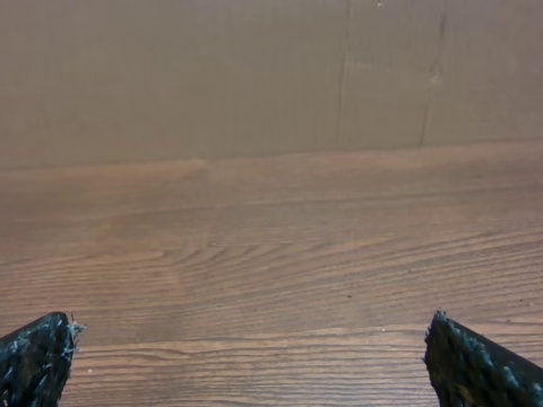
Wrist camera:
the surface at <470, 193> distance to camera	19.5in
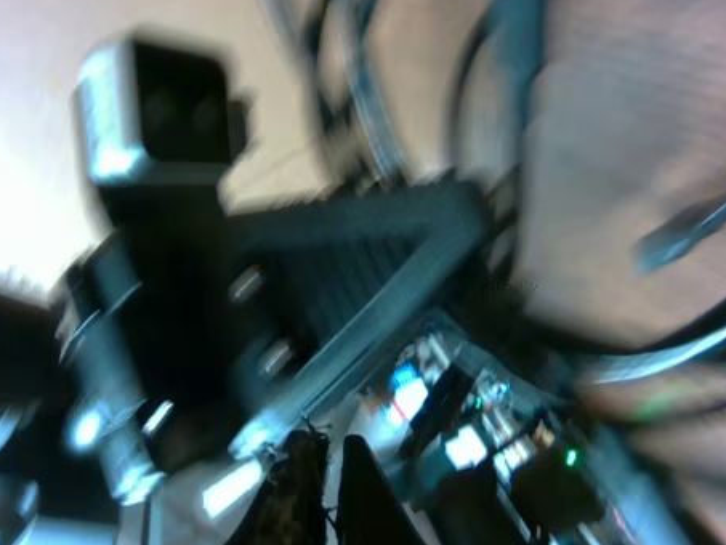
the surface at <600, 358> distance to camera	11.9in
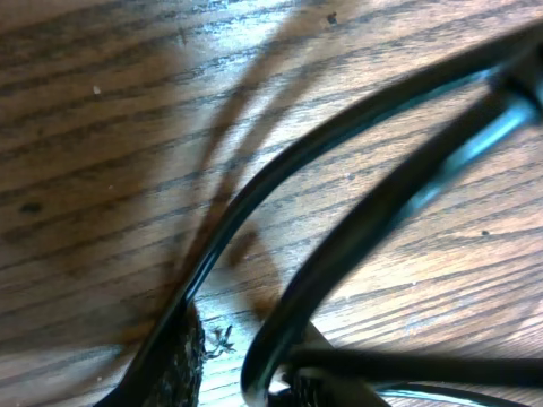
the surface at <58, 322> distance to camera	3.2in
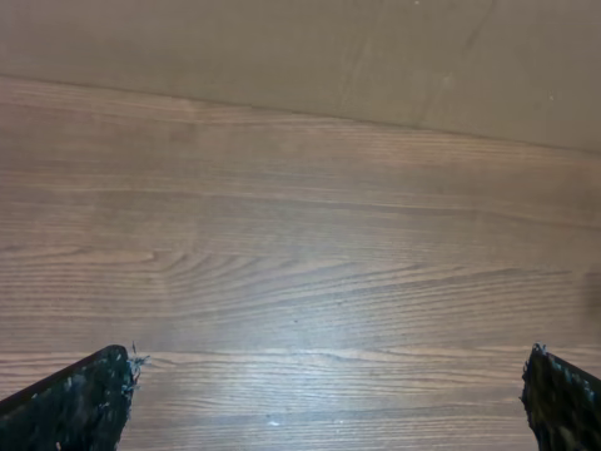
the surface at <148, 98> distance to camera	24.7in
